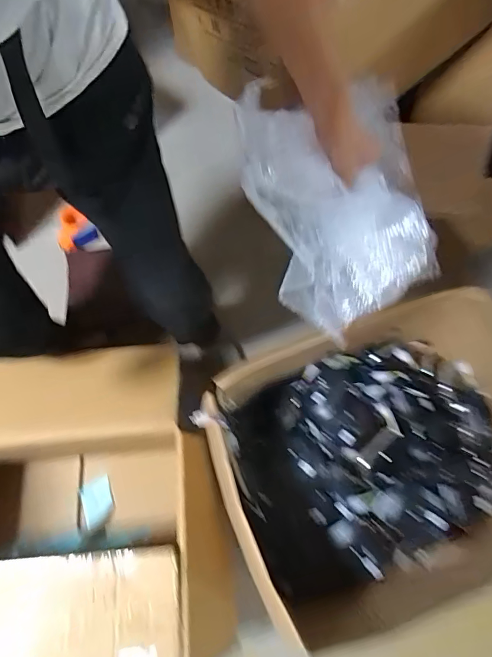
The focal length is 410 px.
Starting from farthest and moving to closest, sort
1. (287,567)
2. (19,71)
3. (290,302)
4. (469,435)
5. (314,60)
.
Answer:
(469,435) → (287,567) → (290,302) → (314,60) → (19,71)

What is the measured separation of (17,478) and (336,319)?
2.907ft

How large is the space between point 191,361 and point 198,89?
0.737 m

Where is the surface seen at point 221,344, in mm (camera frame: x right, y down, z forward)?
(-68, 45, 1129)

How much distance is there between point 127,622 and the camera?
68.5 cm

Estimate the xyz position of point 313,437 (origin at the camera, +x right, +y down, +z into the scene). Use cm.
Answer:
(15.8, 25.6, 96.4)

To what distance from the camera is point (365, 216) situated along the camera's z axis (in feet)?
2.010

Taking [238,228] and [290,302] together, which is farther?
[238,228]

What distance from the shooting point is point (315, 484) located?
92.5 cm

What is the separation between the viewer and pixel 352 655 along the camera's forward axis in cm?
93.9

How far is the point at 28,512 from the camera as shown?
99.3 centimetres

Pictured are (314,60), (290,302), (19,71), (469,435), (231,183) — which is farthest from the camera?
(231,183)

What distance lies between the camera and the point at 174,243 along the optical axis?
26.70 inches

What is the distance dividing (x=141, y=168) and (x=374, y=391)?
696mm

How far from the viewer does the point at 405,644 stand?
897mm

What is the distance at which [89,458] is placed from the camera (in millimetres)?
1055

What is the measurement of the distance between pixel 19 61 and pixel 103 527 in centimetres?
94.5

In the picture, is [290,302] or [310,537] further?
[310,537]

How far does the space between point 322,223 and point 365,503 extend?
24.63 inches

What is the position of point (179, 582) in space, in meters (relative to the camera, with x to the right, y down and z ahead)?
(-0.115, 0.439, 0.709)

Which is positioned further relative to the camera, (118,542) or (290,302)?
(118,542)

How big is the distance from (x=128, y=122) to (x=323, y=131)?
26.7 cm

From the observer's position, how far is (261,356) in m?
1.157
